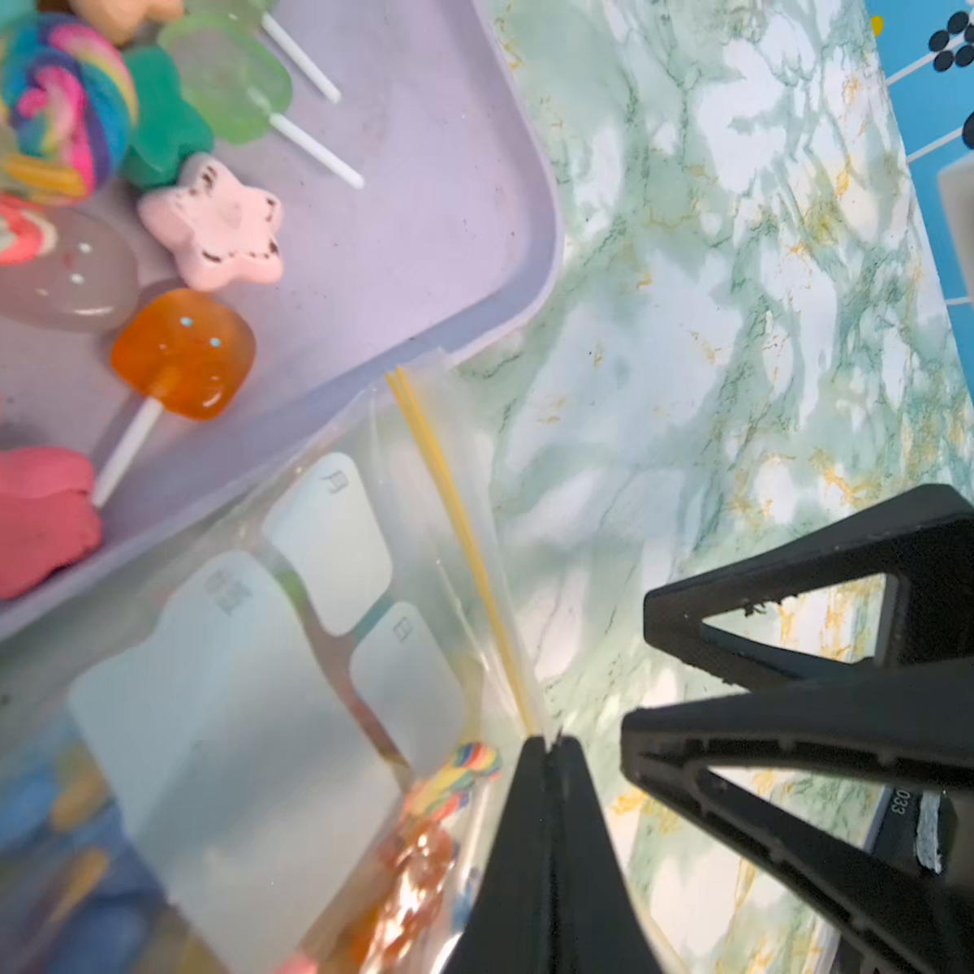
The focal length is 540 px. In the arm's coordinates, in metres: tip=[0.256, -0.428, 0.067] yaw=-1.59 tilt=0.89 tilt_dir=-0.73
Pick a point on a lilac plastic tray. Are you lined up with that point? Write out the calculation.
Lilac plastic tray: at (424, 258)
Where the gripper would land, going straight down: (414, 706)
Offset right in the picture ~ -0.004 m
Offset up in the picture ~ 0.107 m
Picture right, in the arm's axes = (cos(yaw), sin(yaw)) = (cos(-1.59), sin(-1.59)) = (-0.019, -1.000)
Picture up, in the arm's axes = (-sin(yaw), cos(yaw)) = (1.000, -0.019)
Move = offset right * picture right + offset up * picture up = -0.004 * (-0.019, -1.000) + 0.107 * (1.000, -0.019) = (0.107, 0.002) m
Goal = tip + move = (0.256, -0.428) + (0.107, 0.002) = (0.363, -0.426) m
Distance to move = sqrt(0.107**2 + 0.002**2) = 0.107 m
Lined up (within 0.02 m)? 0.107 >= 0.02, so no
